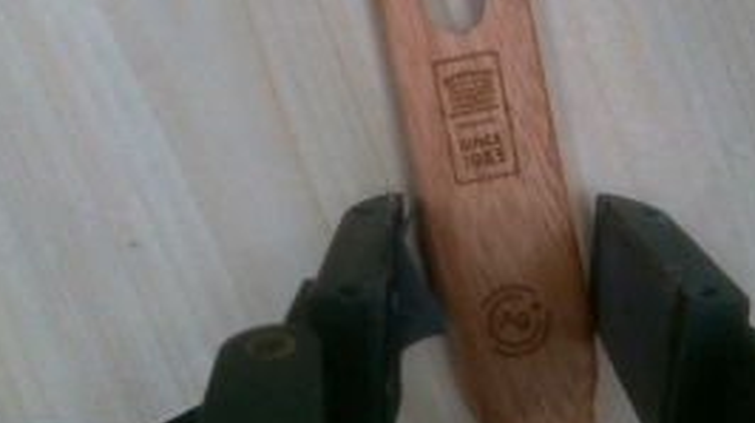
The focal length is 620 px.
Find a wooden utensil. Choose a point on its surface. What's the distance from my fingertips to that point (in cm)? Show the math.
Where the fingertips would meet: at (490, 237), depth ≈ 11.2 cm
Wooden utensil: at (481, 146), depth ≈ 10.0 cm
Forward = object depth − fingertip depth = 10.0 − 11.2 = -1.2 cm
Right of the fingertips ≈ -0.2 cm
Down from the fingertips ≈ -1.5 cm
Straight-line distance = √(forward² + right² + down²) = √((-1.2)² + (-0.2)² + (-1.5)²) = 1.9 cm
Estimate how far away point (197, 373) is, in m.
0.113
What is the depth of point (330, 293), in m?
0.069
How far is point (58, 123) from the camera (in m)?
0.109
